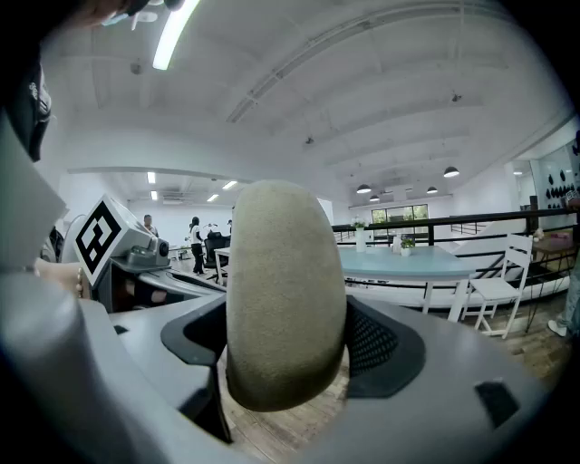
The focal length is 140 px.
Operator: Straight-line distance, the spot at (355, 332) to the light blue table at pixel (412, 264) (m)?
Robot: About 0.972m
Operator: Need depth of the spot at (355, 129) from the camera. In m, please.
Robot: About 3.036m
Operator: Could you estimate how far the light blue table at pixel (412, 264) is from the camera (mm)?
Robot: About 694mm
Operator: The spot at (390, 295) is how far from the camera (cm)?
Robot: About 142.1cm
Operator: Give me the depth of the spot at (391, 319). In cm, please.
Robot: About 6.2cm
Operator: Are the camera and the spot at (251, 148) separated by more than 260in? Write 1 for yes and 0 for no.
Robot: 0
